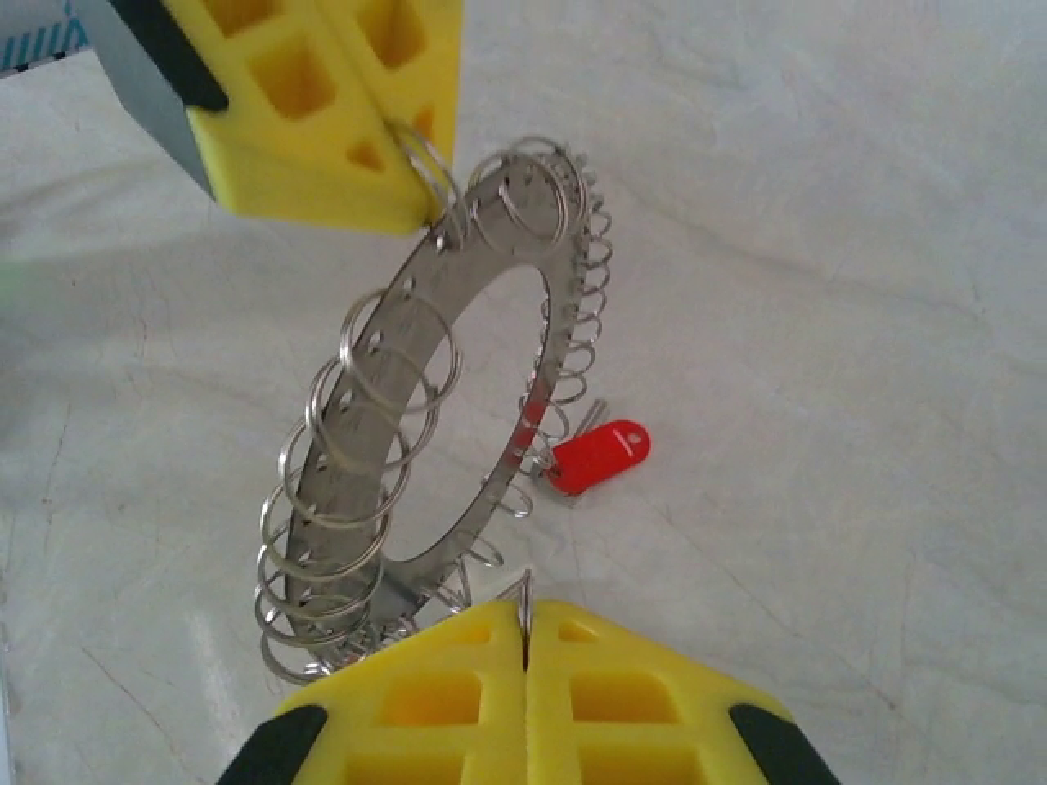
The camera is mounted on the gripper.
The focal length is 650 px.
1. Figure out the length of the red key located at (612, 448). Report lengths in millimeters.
45
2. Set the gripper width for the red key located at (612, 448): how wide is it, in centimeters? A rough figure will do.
2
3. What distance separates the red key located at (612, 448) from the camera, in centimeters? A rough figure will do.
26
